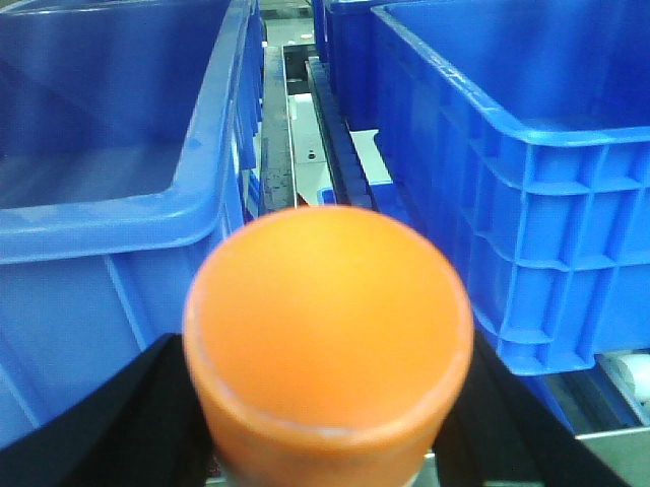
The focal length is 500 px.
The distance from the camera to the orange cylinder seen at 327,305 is 8 cm.
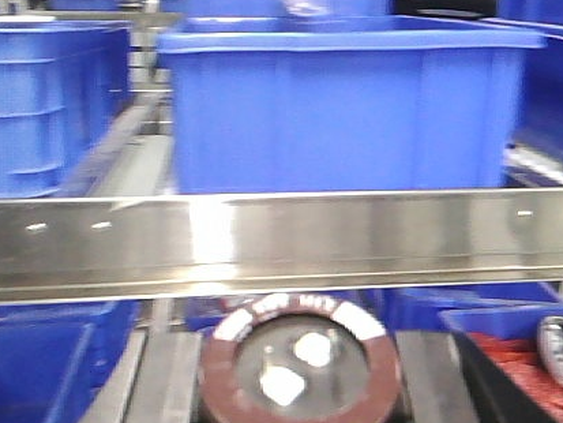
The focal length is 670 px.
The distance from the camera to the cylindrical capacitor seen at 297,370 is 10 cm.
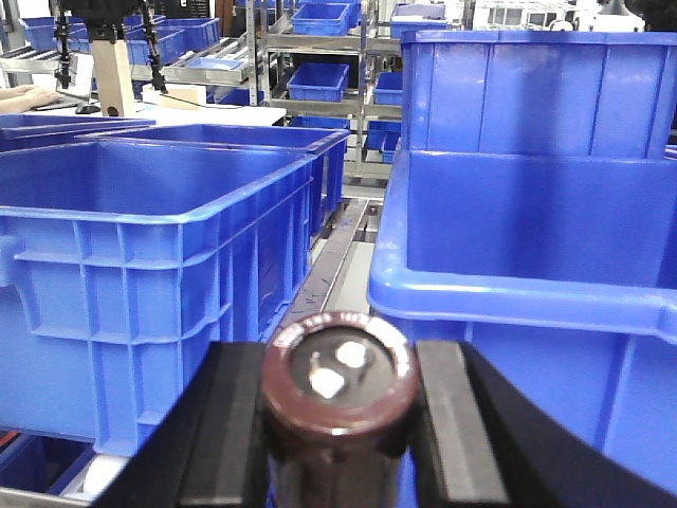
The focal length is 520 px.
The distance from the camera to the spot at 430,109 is 65 cm.
